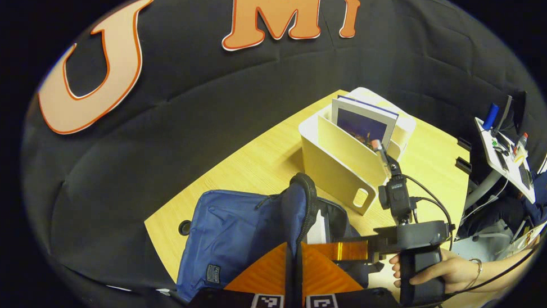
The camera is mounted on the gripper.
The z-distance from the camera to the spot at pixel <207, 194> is 36.0 centimeters.
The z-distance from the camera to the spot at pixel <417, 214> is 35.1 centimeters.
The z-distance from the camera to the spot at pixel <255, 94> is 51.1 centimeters.
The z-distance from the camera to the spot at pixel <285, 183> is 50.8 centimeters.
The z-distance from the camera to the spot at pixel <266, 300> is 5.5 centimeters.
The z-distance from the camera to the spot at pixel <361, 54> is 73.7 centimeters.
